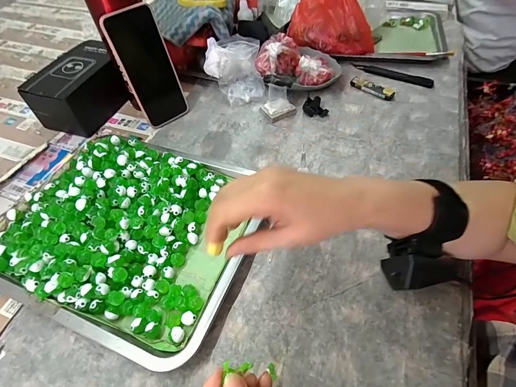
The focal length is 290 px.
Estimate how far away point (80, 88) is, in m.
0.477
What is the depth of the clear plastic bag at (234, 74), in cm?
53.0
